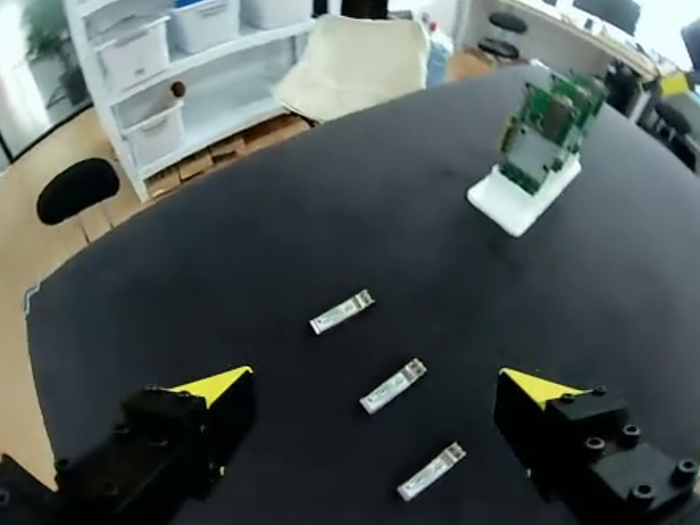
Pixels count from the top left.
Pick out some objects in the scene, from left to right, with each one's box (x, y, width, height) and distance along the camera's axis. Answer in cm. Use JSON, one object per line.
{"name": "white plastic bin", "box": [97, 16, 73, 74], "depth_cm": 80.2}
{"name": "white metal shelf", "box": [110, 19, 206, 89], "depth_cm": 101.2}
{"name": "white plastic bin", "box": [124, 100, 60, 68], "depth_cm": 116.9}
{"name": "white metal shelf", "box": [137, 98, 149, 81], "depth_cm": 135.3}
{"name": "beige chair", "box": [275, 14, 155, 108], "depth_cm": 126.1}
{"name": "silver transceiver module", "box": [310, 290, 65, 45], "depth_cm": 28.6}
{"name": "plastic water bottle", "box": [425, 21, 29, 66], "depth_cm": 180.9}
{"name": "white plastic stand", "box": [467, 159, 114, 77], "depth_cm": 36.9}
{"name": "black stool", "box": [478, 11, 49, 54], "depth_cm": 188.7}

